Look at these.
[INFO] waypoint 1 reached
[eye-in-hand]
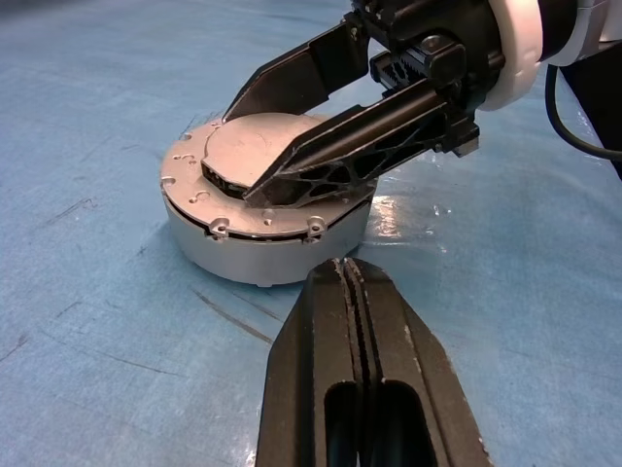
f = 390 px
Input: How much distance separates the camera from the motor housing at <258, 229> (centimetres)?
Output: ~14.2 cm
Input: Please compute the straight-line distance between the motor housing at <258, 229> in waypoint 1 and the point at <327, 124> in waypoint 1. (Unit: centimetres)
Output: ~4.5 cm
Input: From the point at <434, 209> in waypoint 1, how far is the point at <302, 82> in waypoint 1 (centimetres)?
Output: ~9.6 cm
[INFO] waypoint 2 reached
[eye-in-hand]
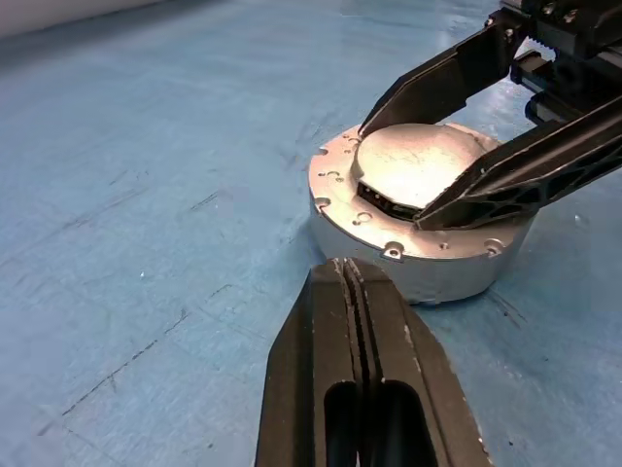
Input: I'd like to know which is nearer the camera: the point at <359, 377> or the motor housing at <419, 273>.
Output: The point at <359, 377>
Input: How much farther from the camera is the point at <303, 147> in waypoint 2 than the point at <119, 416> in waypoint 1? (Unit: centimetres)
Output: 12.9 cm
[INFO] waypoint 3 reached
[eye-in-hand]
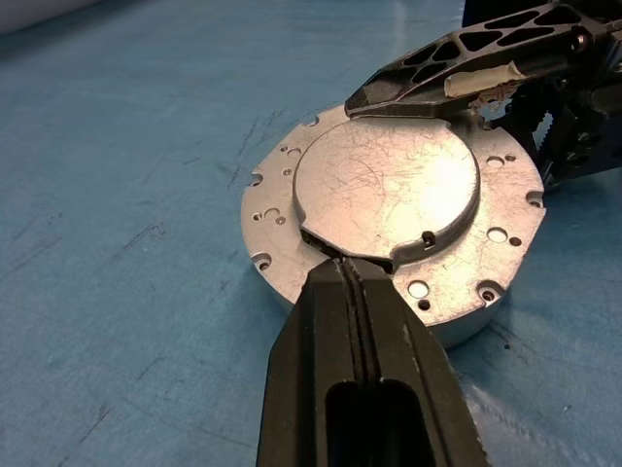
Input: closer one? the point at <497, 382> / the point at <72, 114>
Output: The point at <497, 382>
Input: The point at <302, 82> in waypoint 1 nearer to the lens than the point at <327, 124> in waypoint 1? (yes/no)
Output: No
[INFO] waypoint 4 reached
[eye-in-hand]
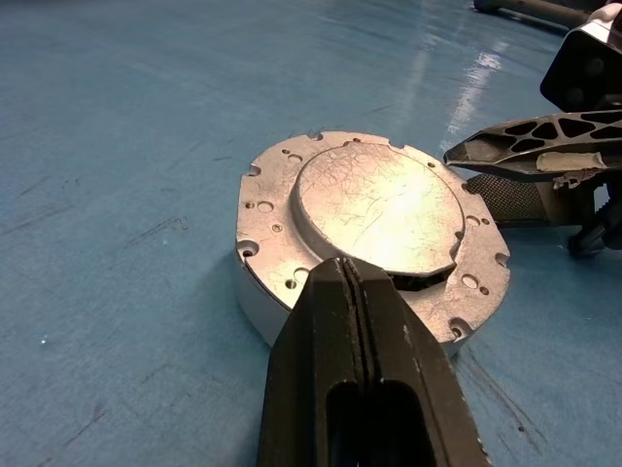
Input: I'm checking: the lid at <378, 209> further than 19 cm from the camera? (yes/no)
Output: No
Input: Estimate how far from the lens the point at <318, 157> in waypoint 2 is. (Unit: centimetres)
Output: ~17.4 cm
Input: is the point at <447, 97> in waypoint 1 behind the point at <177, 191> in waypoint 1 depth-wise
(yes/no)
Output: No
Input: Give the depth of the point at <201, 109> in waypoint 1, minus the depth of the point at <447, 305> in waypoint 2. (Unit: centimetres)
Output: 12.5 cm
